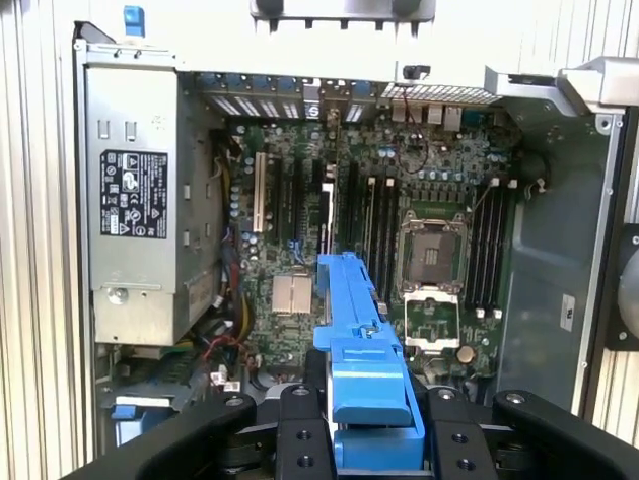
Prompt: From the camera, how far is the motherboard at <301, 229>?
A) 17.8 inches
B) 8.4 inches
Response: A)

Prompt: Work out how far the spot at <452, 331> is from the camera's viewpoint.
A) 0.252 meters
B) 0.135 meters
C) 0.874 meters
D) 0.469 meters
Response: D)

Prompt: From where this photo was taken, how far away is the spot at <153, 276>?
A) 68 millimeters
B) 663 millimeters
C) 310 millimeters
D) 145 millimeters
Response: C)

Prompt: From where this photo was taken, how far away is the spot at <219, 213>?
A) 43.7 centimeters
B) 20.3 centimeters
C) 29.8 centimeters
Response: A)

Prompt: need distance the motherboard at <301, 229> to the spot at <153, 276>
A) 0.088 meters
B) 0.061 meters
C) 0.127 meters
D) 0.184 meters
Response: D)

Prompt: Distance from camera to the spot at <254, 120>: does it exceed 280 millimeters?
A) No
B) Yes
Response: B)

